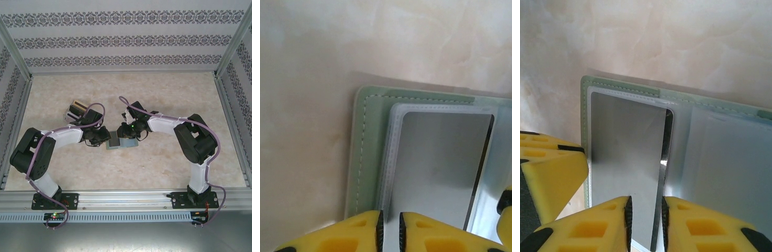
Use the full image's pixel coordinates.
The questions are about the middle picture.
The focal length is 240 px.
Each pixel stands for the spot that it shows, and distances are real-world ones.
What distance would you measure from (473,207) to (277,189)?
0.340 ft

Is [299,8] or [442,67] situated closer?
[299,8]

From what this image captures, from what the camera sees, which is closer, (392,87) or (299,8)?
(299,8)

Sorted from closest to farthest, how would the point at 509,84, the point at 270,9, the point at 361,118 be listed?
the point at 270,9, the point at 361,118, the point at 509,84

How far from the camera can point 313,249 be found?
6.3 cm

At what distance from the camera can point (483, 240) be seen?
0.217 ft

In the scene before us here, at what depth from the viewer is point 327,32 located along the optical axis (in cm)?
7.7

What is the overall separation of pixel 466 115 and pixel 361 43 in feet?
0.197

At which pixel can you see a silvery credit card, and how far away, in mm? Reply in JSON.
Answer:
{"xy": [444, 163], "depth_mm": 114}

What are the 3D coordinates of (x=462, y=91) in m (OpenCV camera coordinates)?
(0.035, -0.016, 0.112)

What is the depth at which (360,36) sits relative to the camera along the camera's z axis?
8.2 cm

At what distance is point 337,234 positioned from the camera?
7.0 centimetres

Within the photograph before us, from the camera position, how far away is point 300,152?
83mm

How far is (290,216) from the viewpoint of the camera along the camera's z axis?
0.086 meters

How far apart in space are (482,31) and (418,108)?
4.7 cm

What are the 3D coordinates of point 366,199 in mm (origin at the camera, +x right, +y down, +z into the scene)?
(-8, 31, 100)

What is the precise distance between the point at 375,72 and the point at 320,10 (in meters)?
0.026

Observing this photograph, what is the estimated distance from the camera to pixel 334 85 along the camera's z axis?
0.270 feet
